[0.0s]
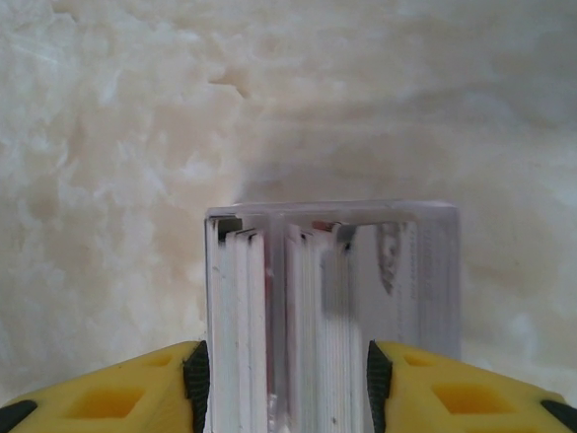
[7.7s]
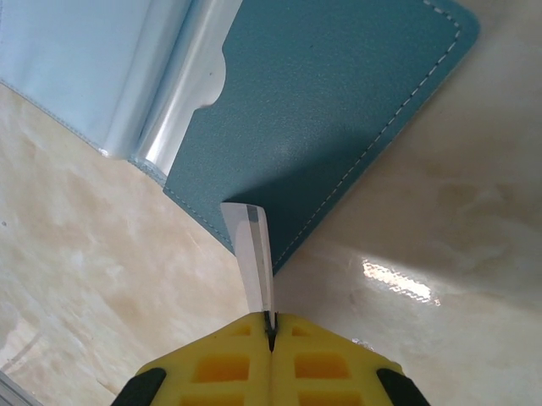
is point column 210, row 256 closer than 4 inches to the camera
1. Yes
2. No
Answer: 2.
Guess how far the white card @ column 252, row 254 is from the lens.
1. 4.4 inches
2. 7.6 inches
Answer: 1.
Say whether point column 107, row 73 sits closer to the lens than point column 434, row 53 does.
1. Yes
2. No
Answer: 2.
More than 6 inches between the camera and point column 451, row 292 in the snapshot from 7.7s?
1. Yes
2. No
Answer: 2.
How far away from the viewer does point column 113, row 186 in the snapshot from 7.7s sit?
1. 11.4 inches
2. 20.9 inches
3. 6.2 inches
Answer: 3.
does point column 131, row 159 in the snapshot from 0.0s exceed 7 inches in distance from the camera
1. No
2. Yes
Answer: 2.
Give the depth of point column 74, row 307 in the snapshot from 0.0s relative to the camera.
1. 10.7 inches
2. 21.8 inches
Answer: 1.
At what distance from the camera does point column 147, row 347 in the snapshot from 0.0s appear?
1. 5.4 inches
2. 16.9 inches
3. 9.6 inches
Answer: 3.
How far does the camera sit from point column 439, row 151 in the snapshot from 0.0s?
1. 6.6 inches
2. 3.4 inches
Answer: 1.
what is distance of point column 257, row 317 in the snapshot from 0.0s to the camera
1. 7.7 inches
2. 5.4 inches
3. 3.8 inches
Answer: 2.
